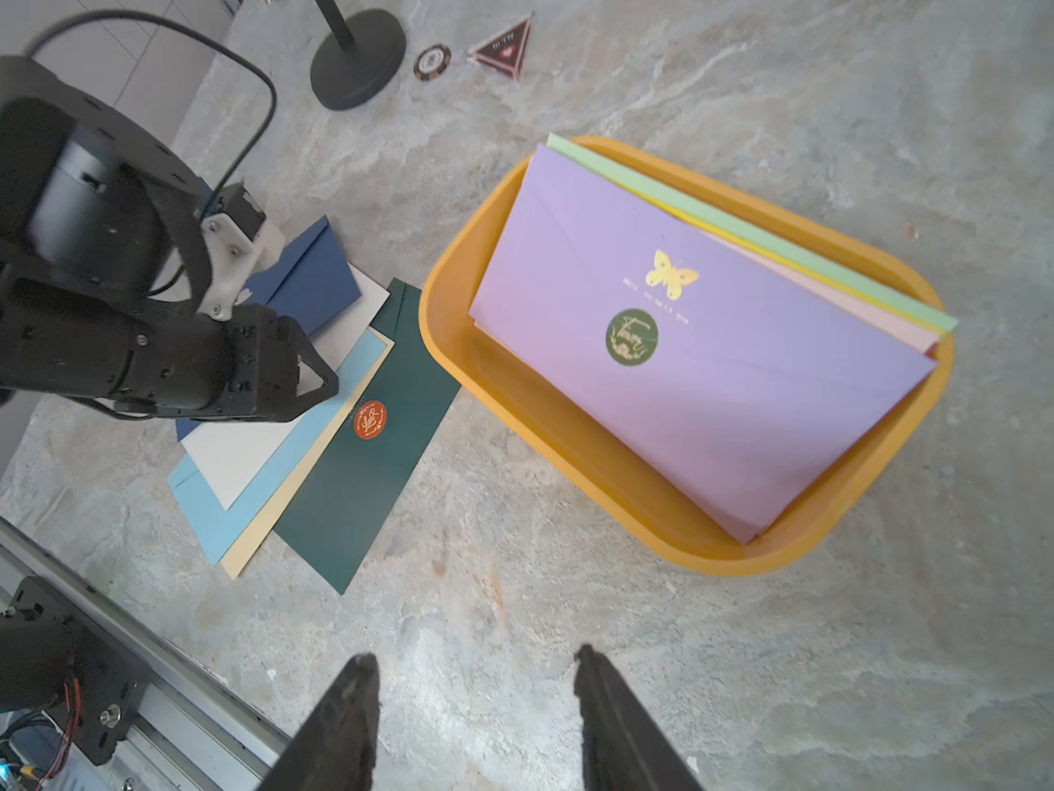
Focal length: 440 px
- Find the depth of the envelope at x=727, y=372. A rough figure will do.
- 22 cm
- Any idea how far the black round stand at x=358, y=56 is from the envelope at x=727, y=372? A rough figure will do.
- 51 cm
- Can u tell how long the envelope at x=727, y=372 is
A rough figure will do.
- 22 cm
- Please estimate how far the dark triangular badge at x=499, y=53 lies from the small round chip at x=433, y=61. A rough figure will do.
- 8 cm
